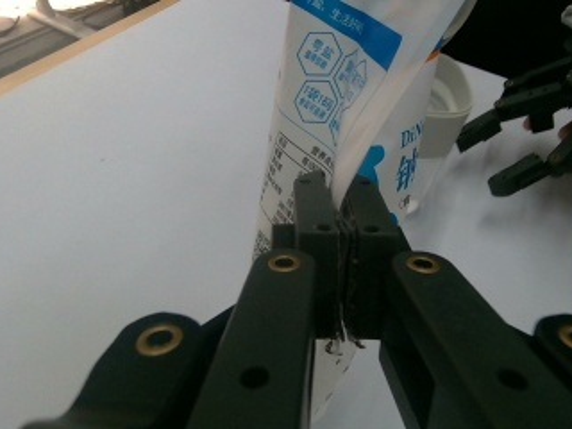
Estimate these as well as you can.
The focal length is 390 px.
Input: Quick one: depth of the spot at (420,311)? Round it.
Output: 6 centimeters
Input: camera to the spot at (90,158) distance pls
Round it.
Output: 32 centimeters
Input: Which is more close to camera, the spot at (447,297) or the spot at (68,58)?
Output: The spot at (447,297)
Input: Do you think the spot at (328,192) or the spot at (217,29) is closer to the camera?
Output: The spot at (328,192)
Input: I'd like the distance from the camera to the spot at (13,68). Round it.
Output: 141 centimeters
Input: What's the spatial distance between the spot at (420,311) and the spot at (328,192)? Round it.
Output: 5 centimeters
